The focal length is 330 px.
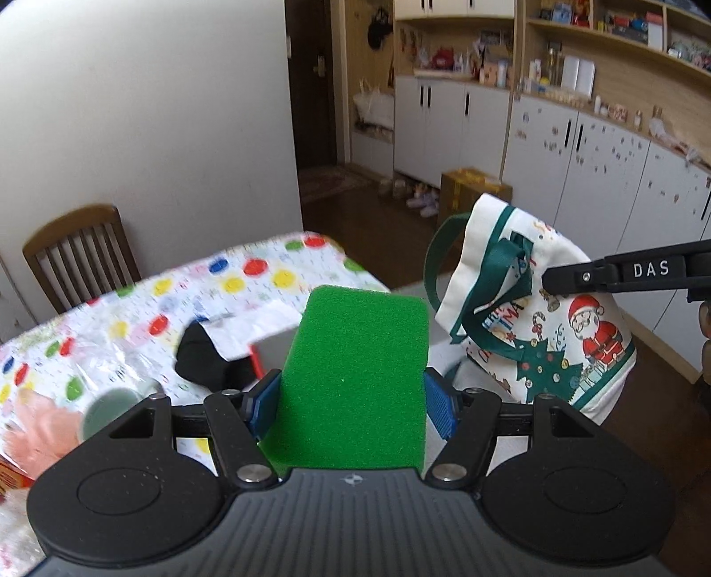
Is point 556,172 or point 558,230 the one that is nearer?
point 556,172

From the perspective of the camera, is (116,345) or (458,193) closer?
(116,345)

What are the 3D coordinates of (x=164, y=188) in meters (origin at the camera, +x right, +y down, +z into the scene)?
(-0.696, -0.398, 1.043)

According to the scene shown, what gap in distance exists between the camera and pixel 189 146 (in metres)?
1.02

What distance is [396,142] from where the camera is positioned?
246.4 cm

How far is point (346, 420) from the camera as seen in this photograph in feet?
0.44

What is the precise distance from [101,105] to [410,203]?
83.93 inches

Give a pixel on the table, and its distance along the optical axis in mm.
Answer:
(267, 274), 548 mm

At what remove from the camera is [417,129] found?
220.5 centimetres

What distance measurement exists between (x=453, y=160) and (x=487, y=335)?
2.15 meters

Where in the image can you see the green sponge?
[355, 377]

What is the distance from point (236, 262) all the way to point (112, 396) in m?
0.35

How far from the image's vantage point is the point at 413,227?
2.22 metres

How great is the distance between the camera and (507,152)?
66.37 inches

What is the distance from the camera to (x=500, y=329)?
230 mm

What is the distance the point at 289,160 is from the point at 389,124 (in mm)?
1681

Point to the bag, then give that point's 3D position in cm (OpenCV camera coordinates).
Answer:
(555, 319), at (13.5, 1.6, 19.2)

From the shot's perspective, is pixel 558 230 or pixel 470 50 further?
pixel 470 50

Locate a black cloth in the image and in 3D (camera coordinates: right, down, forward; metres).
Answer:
(199, 359), at (-0.187, 0.077, 0.372)

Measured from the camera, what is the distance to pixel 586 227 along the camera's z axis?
1438 millimetres

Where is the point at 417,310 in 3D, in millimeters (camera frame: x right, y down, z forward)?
(34, 8, 176)
